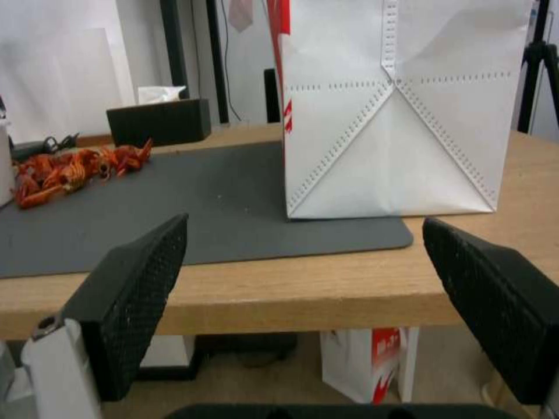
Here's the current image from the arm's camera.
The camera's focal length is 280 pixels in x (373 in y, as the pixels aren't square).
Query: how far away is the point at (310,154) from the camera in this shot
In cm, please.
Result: It's roughly 26.5cm from the lens.
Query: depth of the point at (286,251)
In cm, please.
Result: The camera is 24.6cm from the point at (286,251).
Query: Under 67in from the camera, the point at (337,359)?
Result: Yes
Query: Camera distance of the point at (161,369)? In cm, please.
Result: Roughly 115.2cm.
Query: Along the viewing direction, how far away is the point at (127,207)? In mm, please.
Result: 373mm, roughly.
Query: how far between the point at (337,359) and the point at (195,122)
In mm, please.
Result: It's about 776mm.
